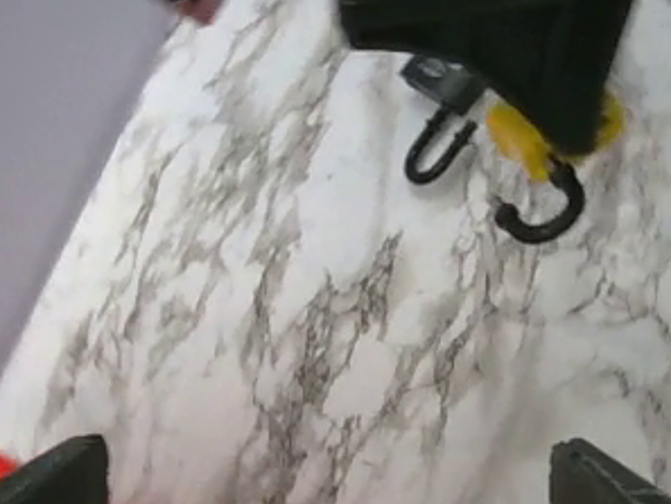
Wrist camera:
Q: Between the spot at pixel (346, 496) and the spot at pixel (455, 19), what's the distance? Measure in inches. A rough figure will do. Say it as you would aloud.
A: twelve inches
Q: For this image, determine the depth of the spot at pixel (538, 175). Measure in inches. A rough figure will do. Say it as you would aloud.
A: fourteen inches
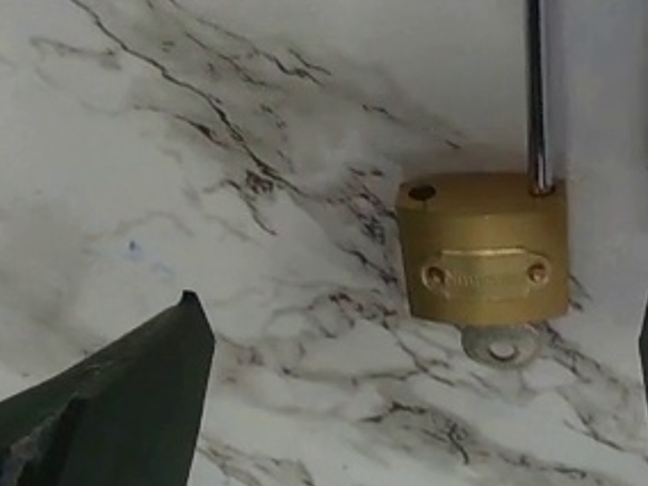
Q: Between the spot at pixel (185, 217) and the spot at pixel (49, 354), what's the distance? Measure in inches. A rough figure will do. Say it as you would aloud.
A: two inches
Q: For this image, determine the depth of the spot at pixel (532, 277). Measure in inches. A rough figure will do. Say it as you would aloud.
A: six inches
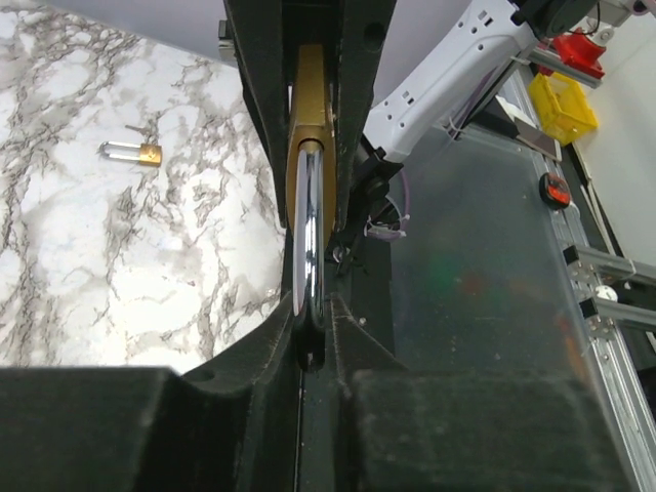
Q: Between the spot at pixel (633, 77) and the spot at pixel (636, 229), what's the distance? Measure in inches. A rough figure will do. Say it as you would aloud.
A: thirty-seven inches
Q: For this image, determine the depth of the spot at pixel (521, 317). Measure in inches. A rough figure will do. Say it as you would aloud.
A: twenty-five inches
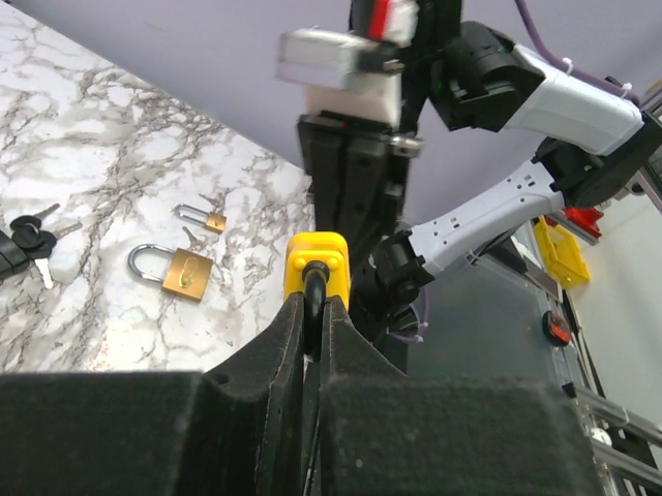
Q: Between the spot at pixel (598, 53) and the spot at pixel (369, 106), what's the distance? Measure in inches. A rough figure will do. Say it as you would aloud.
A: twenty-five inches
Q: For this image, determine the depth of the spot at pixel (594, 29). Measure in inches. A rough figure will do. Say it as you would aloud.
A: twenty-five inches
